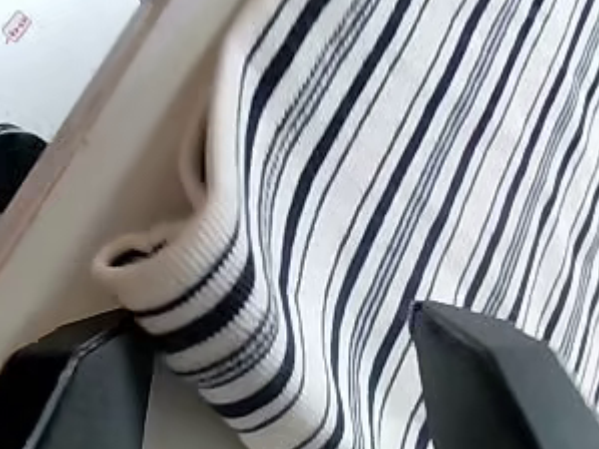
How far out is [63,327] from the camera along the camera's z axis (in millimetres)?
82

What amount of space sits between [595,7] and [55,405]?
186 mm

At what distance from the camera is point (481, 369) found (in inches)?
2.74

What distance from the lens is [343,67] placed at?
0.113 meters

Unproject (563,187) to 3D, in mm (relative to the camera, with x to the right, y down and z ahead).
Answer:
(73, -10, 170)

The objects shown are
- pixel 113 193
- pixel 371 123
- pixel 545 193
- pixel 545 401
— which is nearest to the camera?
pixel 545 401

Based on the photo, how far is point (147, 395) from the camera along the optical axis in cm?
8.9

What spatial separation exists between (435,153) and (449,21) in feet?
0.093

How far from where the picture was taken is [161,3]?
95 millimetres

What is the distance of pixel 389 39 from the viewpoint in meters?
0.122

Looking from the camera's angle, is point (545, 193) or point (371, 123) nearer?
point (371, 123)

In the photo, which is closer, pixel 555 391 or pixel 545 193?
pixel 555 391

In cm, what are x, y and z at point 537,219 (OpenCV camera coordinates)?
(6.2, -0.1, 15.9)

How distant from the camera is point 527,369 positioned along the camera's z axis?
0.223 feet

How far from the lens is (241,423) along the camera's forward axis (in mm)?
95

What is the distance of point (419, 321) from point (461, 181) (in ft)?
0.202

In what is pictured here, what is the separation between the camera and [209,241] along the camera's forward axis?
81 mm

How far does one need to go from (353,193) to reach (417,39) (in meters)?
0.036

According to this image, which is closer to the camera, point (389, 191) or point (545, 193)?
point (389, 191)

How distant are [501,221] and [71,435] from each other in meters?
0.113

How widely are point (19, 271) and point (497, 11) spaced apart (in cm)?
12.2

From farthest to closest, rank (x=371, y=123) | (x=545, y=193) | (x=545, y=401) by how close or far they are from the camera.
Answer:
(x=545, y=193)
(x=371, y=123)
(x=545, y=401)

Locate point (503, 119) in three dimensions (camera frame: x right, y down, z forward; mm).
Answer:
(50, -25, 152)
